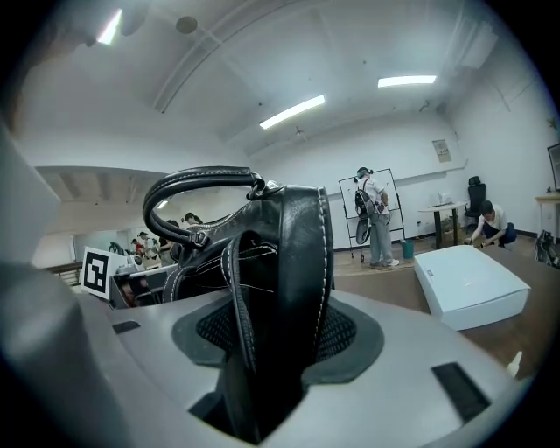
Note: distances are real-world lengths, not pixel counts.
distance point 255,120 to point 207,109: 1.0 m
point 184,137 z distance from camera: 2.1 m
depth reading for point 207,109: 2.0 m
